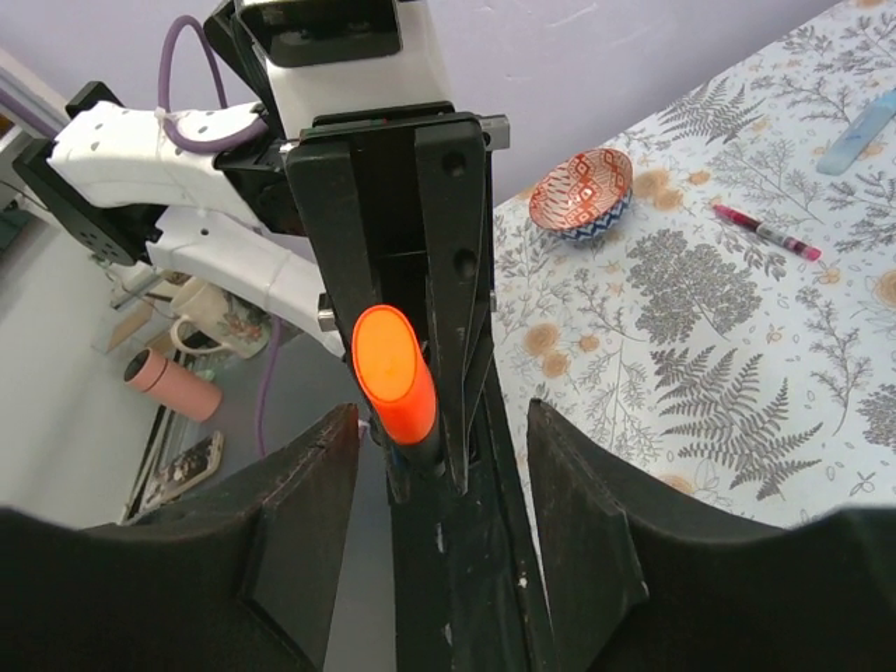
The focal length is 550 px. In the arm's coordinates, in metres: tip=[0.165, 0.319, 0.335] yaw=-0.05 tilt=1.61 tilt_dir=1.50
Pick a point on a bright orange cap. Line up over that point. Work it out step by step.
Bright orange cap: pixel (389, 367)
Spot straight below the gripper: (443, 412)
Gap right in the picture ~ 0.004 m
Gap up in the picture ~ -0.007 m (measured parallel to the ground, though from here the point appears above the landing spot)
Picture right, in the arm's axes = (cos(yaw), sin(yaw)) = (cos(-0.05), sin(-0.05)) = (0.999, -0.050)
Picture up, in the arm's axes = (-sin(yaw), cos(yaw)) = (0.050, 0.999)
Move = gap right * picture right + gap up * picture up = 0.004 * (0.999, -0.050) + (-0.007) * (0.050, 0.999) = (0.004, -0.007) m
New position = tip + move = (0.165, 0.319) + (0.004, -0.007) = (0.169, 0.312) m
Distance to move = sqrt(0.004**2 + (-0.007)**2) = 0.008 m
Lined up before the move (within 0.02 m)? 0.008 < 0.02, so yes
